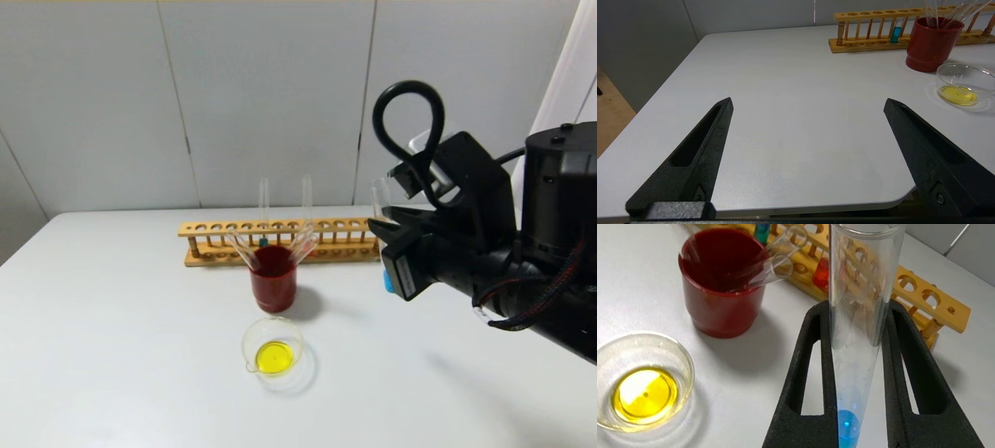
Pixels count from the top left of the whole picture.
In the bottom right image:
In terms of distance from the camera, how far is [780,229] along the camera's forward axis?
0.447 m

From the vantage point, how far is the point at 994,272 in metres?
0.499

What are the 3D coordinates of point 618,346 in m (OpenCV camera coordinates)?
(-0.157, 0.008, 0.317)

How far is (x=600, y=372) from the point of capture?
0.320m

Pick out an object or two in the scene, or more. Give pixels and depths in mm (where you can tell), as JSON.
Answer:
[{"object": "teal-blue tube", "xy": [762, 231]}, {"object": "red tube", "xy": [821, 274], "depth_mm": 406}]

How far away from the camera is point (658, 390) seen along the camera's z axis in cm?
33.1

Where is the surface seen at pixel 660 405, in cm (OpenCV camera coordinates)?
(-12.3, 6.4, 32.5)

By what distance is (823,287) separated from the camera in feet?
1.379

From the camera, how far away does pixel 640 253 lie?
406mm

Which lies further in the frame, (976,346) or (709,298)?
(976,346)

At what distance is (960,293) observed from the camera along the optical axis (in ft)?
1.613

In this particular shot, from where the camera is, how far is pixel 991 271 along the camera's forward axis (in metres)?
0.500

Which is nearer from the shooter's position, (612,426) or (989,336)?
(612,426)

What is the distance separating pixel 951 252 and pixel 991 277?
76 mm

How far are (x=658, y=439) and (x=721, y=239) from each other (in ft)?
0.631

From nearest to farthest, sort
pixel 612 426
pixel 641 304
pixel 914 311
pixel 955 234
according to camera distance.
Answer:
1. pixel 612 426
2. pixel 641 304
3. pixel 914 311
4. pixel 955 234

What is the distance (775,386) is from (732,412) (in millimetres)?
50
